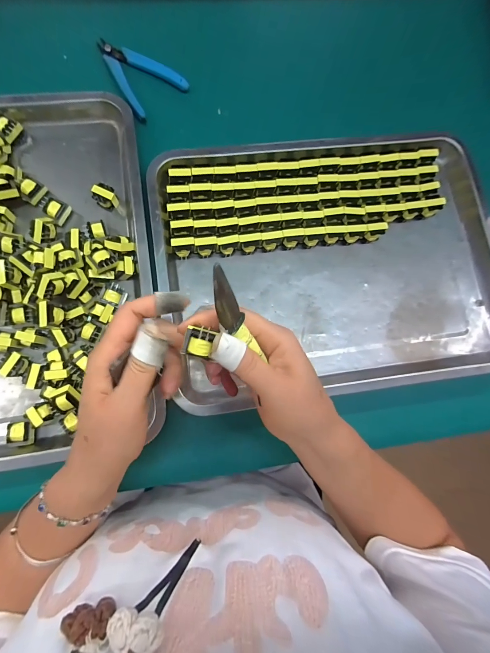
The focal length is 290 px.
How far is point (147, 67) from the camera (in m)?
0.346
